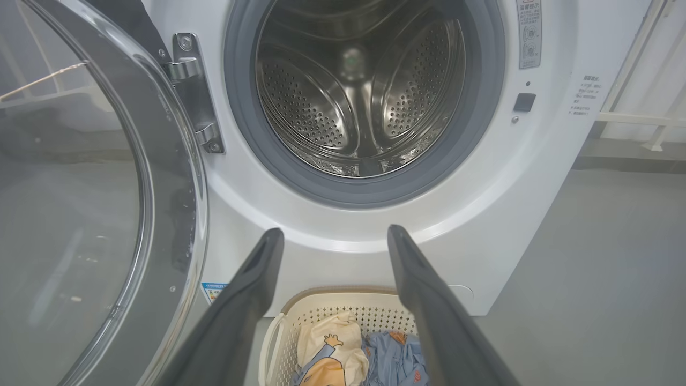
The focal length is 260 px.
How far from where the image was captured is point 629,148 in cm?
122.3

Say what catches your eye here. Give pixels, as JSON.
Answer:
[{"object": "door", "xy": [80, 203]}]

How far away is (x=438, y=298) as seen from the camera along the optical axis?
72 mm

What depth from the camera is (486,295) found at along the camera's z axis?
0.497 metres

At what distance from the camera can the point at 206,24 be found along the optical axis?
0.259 metres

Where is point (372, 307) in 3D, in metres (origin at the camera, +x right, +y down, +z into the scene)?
(0.057, 0.218, 0.477)

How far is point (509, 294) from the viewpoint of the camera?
0.606 metres

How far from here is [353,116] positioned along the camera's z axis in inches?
23.01

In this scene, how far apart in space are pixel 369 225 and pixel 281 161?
17.0 centimetres

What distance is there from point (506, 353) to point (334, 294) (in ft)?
1.159

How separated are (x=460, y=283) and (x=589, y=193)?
3.013 ft

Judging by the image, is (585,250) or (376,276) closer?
(376,276)

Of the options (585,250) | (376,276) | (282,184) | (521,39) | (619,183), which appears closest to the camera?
(521,39)

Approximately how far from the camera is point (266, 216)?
404 millimetres

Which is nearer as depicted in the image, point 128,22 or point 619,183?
point 128,22

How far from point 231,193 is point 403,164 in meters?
0.253

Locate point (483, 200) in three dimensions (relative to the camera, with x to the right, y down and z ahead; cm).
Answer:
(20.6, 2.0, 38.1)

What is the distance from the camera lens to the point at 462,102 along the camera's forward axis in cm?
33.0
